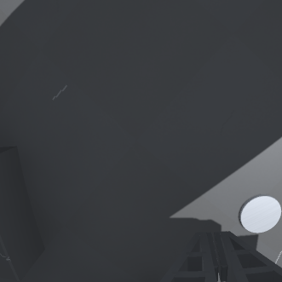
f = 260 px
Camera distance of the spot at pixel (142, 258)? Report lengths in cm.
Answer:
11.4 centimetres
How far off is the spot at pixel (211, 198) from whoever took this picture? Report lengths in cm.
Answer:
10.3 centimetres
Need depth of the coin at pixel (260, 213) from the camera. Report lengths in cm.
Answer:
9.9 centimetres
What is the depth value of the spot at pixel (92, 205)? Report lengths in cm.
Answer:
11.2 centimetres
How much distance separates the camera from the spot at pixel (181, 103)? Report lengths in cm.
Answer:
9.6 centimetres
